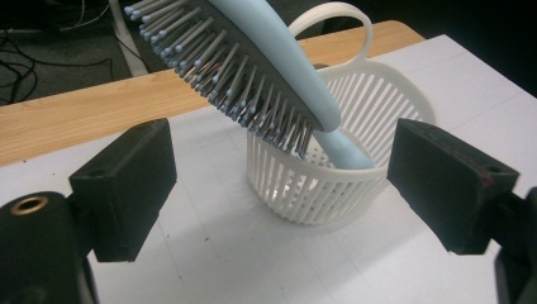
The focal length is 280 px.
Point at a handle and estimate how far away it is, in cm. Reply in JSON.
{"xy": [318, 17], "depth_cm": 16.7}
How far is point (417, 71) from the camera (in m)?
0.398
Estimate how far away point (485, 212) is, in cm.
6.7
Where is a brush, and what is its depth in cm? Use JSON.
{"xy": [226, 43], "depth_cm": 10.0}
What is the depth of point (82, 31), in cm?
139.2
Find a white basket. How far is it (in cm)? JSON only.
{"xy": [314, 193], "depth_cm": 18.2}
